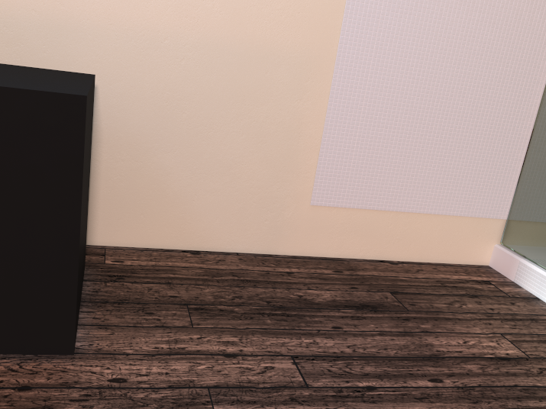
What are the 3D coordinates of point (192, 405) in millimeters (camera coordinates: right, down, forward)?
(-222, 551, 1824)

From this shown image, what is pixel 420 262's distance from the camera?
3456mm

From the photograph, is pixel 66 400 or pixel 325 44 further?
pixel 325 44

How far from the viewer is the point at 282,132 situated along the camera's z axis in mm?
3102

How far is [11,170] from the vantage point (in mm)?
1820

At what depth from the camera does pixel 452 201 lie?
3.38 meters

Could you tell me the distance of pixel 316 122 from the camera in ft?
10.2

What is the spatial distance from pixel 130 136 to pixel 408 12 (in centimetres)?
135

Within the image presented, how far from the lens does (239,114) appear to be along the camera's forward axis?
304cm

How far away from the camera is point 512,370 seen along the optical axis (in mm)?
2294

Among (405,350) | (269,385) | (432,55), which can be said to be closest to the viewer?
(269,385)

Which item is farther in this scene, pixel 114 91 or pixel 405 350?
pixel 114 91

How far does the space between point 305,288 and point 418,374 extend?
2.55ft

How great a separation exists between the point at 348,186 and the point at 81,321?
1480 millimetres

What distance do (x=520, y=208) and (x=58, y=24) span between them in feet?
7.54

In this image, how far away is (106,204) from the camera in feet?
9.92

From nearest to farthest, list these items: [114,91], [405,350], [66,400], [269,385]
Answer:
1. [66,400]
2. [269,385]
3. [405,350]
4. [114,91]

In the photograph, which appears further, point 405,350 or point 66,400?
point 405,350

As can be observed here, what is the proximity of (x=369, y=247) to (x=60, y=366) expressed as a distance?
1.82 meters

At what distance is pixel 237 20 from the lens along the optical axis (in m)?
2.94

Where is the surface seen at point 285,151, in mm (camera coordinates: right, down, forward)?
(60, -241, 3129)

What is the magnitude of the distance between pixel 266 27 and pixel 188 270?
42.9 inches

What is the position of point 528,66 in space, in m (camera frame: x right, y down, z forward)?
(1.22, -0.66, 3.26)
